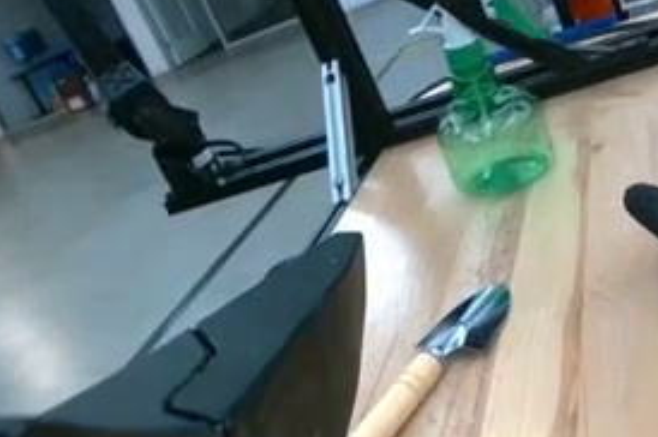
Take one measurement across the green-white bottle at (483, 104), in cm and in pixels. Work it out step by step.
Real span ≈ 7.1 cm
Endpoints: (450, 104), (539, 104)
Span in pixels = 539 - 450 = 89 px
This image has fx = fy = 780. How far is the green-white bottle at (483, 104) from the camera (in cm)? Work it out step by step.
Distance from the camera = focal length × real span / span in pixels = 780 × 7.1 / 89 = 62.2 cm
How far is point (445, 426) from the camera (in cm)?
38.4
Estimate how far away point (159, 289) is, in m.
2.850
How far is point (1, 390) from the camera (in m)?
2.543
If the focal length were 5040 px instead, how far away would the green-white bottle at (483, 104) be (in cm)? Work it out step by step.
Distance from the camera = focal length × real span / span in pixels = 5040 × 7.1 / 89 = 402.1 cm
